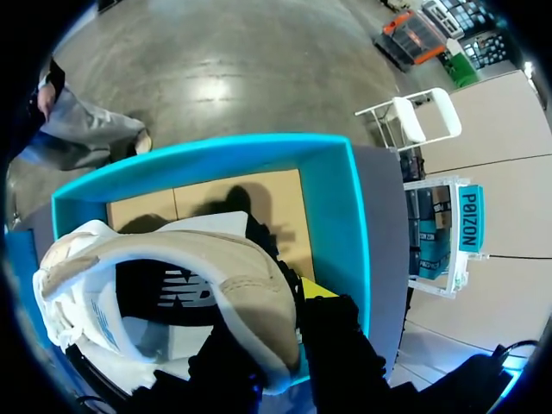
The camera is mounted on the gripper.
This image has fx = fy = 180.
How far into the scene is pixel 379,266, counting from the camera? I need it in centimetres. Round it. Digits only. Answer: 39
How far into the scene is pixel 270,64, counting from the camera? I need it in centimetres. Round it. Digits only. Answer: 113
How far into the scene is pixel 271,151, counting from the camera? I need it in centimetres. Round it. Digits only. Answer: 19
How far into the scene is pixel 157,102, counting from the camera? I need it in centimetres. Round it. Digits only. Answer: 84
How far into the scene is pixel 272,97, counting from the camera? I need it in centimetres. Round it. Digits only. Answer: 113
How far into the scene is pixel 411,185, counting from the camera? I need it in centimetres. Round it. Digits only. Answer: 110
